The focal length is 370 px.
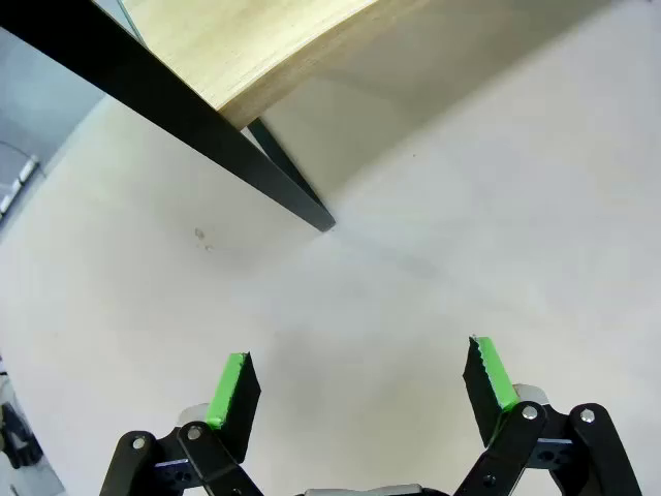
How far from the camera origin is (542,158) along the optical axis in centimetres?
22.5

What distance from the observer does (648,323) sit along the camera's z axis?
200mm

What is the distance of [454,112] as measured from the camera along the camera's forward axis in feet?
0.779

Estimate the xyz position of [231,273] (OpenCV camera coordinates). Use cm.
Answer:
(-6.9, 1.3, 25.3)

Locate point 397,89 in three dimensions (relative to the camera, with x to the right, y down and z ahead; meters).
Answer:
(0.046, -0.116, 0.246)

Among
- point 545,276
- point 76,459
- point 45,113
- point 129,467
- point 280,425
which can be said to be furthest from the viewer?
point 45,113

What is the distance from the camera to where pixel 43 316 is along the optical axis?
28.3 centimetres

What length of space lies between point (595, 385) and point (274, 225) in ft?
0.831

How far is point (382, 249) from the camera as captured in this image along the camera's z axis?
0.238m

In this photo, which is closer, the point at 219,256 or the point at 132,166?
the point at 219,256

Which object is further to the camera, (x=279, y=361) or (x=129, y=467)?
(x=279, y=361)

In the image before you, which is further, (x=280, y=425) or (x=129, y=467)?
(x=280, y=425)

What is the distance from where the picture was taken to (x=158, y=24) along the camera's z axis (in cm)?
9.5

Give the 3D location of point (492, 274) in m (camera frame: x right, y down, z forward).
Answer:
(0.102, 0.013, 0.225)

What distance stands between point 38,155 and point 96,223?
0.137m

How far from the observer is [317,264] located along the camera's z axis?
0.801ft

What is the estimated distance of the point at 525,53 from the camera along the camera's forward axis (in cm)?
23.2

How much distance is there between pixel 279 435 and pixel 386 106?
0.240 meters

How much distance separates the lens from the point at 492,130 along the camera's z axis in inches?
9.14

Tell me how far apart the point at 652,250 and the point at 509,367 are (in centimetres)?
14.3

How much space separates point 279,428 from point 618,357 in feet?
0.807

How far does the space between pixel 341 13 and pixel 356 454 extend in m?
0.245

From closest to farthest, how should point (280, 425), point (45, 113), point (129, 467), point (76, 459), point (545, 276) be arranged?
point (129, 467) → point (545, 276) → point (280, 425) → point (76, 459) → point (45, 113)
